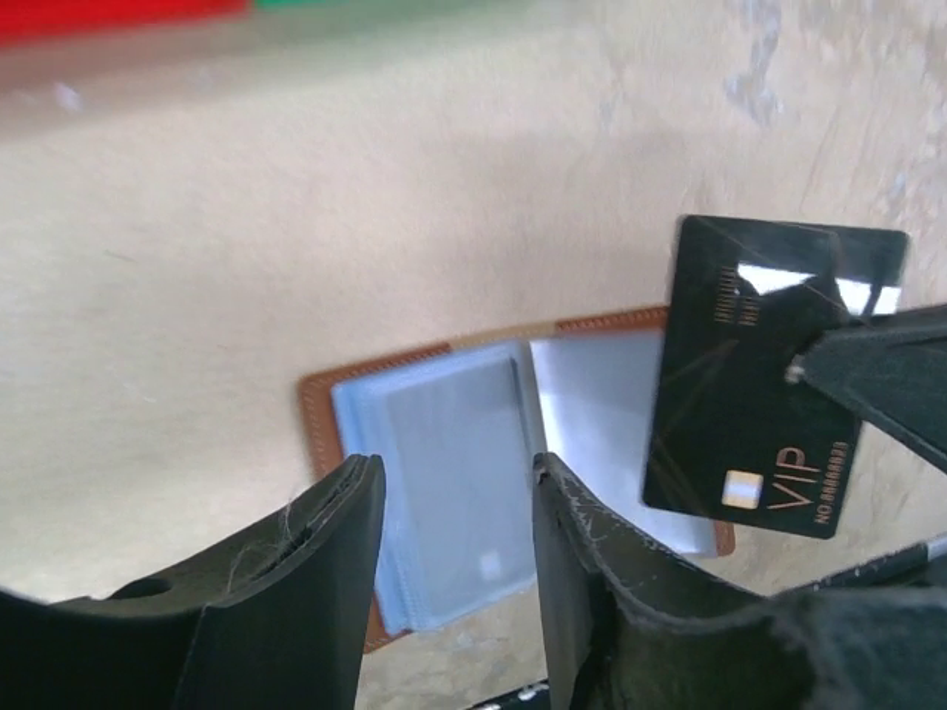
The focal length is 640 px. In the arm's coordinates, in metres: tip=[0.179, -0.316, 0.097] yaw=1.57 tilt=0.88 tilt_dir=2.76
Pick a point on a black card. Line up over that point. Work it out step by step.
Black card: at (777, 281)
Where the gripper would land: (368, 424)
Gap right in the image: about 0.075 m
Gap up in the image: about 0.045 m
Image right, in the arm's axes = (cos(yaw), sin(yaw)) = (cos(1.57), sin(1.57)) = (0.001, 1.000)
Image up, in the arm's axes = (-sin(yaw), cos(yaw)) = (-1.000, 0.001)
Move = gap right * image right + gap up * image up = 0.075 * (0.001, 1.000) + 0.045 * (-1.000, 0.001) = (-0.045, 0.075) m
Goal = tip + move = (0.179, -0.316) + (-0.045, 0.075) = (0.134, -0.241) m
Length of the move = sqrt((-0.045)^2 + 0.075^2) = 0.087 m
Lined up before the move (within 0.02 m)? 0.087 >= 0.02, so no
